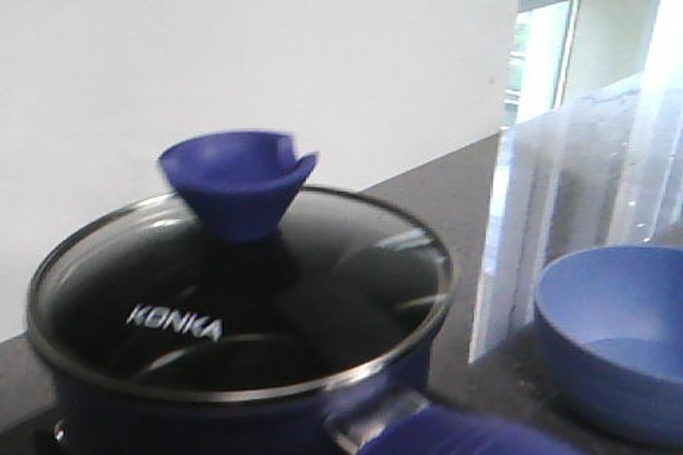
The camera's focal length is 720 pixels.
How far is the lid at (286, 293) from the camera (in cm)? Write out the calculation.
Physical size ≈ 16.1 cm
Opposite edges: (30, 308), (450, 285)
Size in pixels = √((450 - 30)² + (308 - 285)²) = 421 px
Distance = focal length · physical size / size in pixels = 720 · 16.1 / 421 = 27.5 cm
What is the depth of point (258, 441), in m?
0.24
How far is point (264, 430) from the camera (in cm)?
23.4
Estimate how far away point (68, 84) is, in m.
0.49
